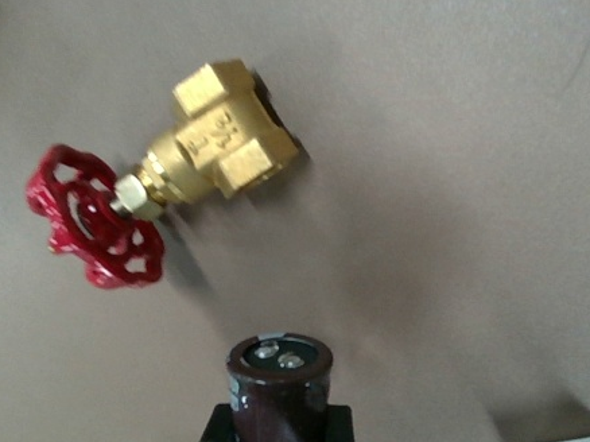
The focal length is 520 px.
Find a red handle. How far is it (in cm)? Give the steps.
Pixel: (111, 243)
Endpoints: (42, 157), (140, 286)
Span in the image = √((140 − 42)² + (286 − 157)²) = 162 px
Real span ≈ 4.8 cm
Depth = focal length × real span / span in the image = 520 × 4.8 / 162 = 15.4 cm
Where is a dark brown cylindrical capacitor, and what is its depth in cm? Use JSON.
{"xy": [278, 371], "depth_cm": 14.0}
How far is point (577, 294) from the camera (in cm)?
15.3
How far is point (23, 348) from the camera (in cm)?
23.6
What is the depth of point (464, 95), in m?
0.147
